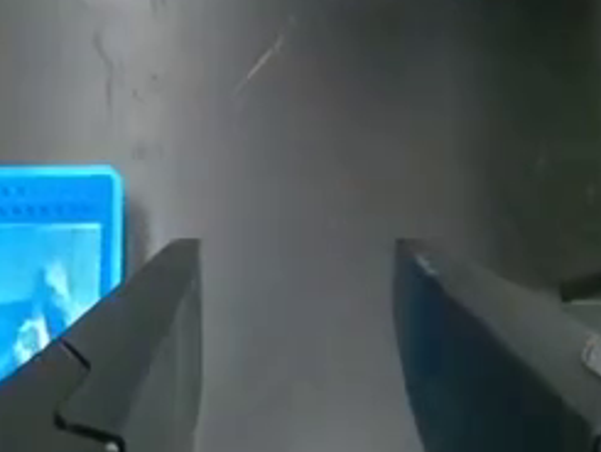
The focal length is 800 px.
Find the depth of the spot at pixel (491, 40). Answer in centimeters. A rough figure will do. About 46 centimeters.
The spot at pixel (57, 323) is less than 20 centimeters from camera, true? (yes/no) No.
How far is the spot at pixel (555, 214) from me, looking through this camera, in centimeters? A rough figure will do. About 44 centimeters.
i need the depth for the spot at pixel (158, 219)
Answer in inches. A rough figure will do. About 16 inches.
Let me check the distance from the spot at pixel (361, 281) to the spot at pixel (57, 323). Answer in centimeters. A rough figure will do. About 15 centimeters.
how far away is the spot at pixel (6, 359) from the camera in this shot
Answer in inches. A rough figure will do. About 15 inches.
